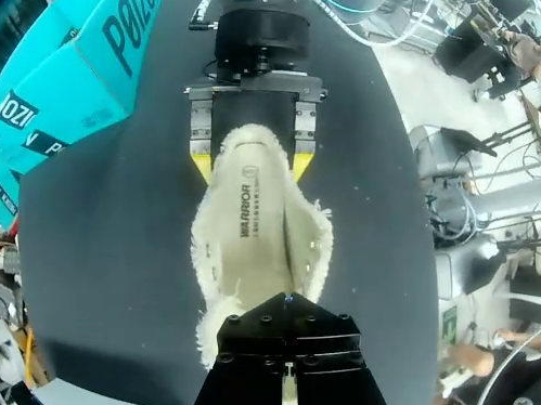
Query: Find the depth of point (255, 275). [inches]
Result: 8.4 in.
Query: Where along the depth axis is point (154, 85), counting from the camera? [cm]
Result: 26.7 cm.
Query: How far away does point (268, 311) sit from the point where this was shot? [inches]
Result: 3.5 in.
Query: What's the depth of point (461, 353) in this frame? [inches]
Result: 34.2 in.
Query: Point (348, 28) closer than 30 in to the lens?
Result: Yes.
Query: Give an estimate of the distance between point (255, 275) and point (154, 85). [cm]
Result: 28.9 cm.
